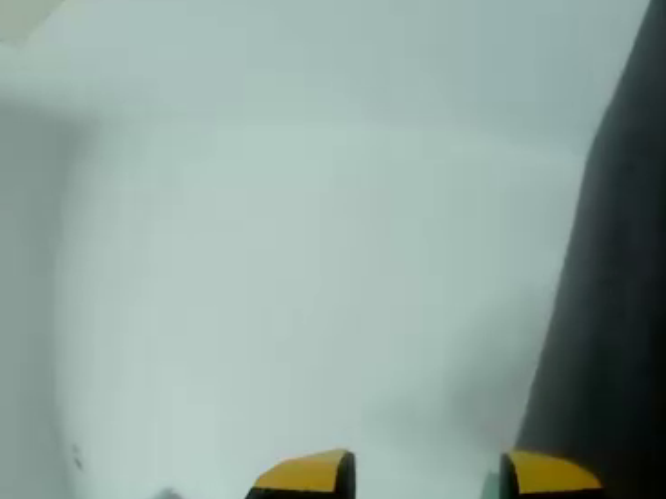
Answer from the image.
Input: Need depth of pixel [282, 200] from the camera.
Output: 0.740 metres
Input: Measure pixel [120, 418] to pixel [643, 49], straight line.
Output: 1.419 metres
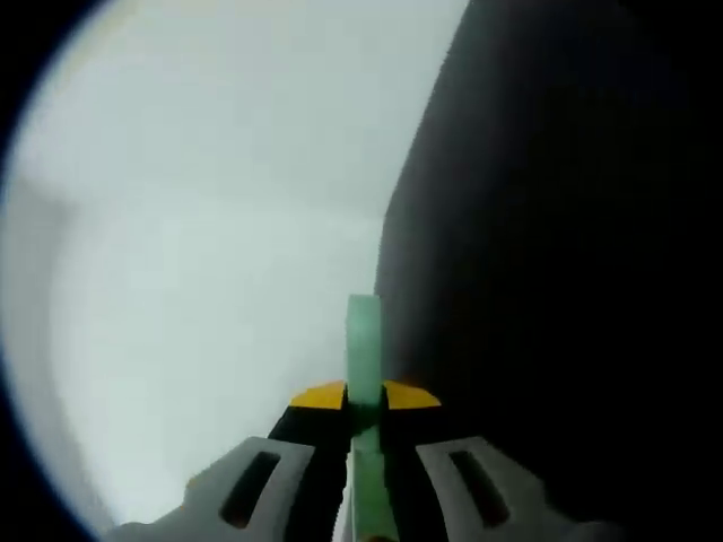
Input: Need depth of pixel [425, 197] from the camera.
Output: 0.206 metres
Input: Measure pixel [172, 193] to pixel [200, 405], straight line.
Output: 0.520 metres
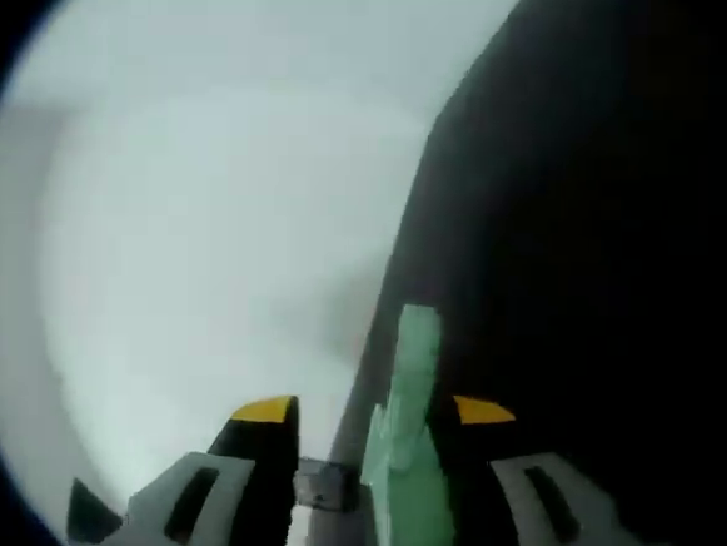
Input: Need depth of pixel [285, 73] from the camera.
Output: 0.387 metres
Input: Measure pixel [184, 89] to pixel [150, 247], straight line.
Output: 0.425 metres
